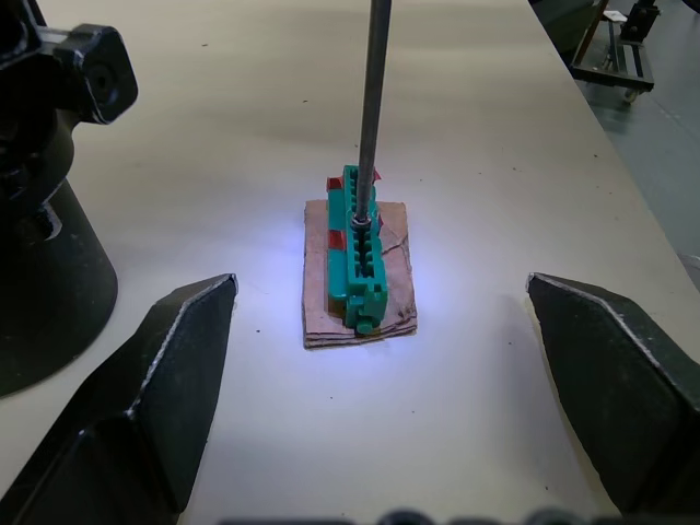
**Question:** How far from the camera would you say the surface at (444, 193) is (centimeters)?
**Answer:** Around 14 centimeters.

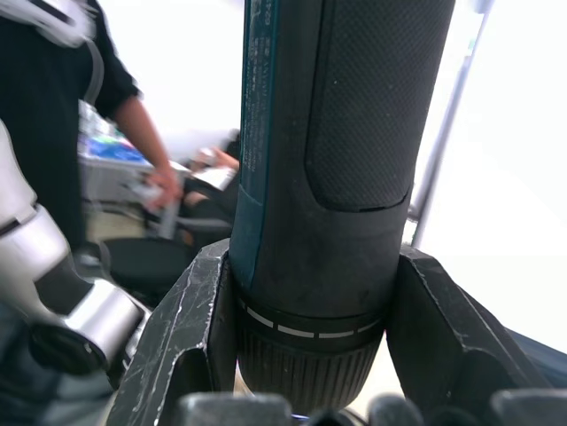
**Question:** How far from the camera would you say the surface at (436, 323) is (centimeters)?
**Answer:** Around 6 centimeters.

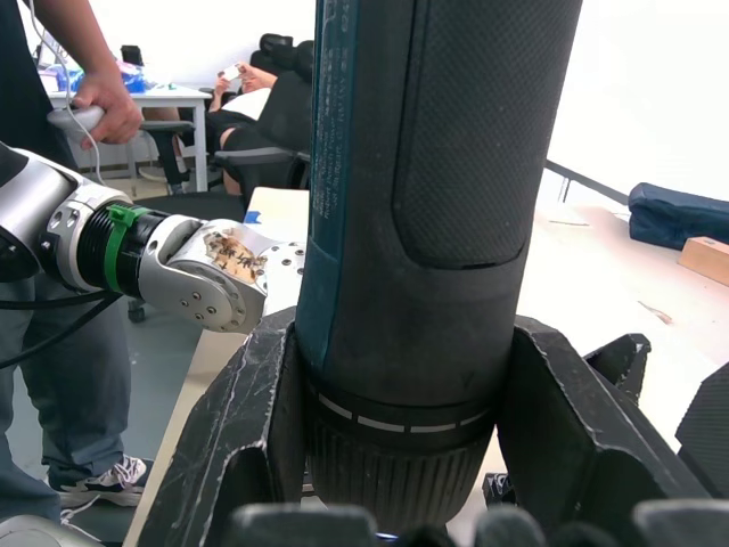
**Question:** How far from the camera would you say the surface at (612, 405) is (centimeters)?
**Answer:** Around 6 centimeters.

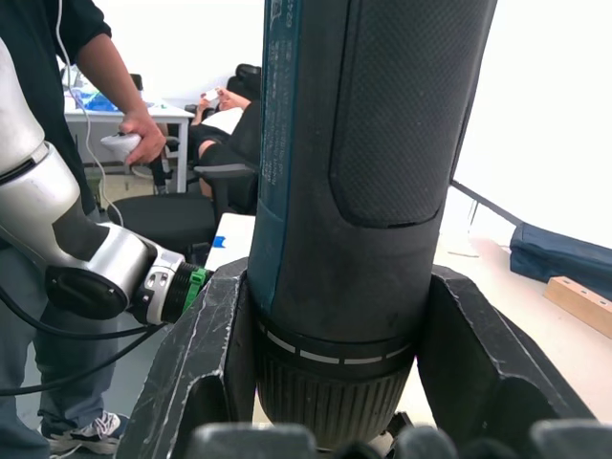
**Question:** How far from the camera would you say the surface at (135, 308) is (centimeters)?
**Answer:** Around 32 centimeters.

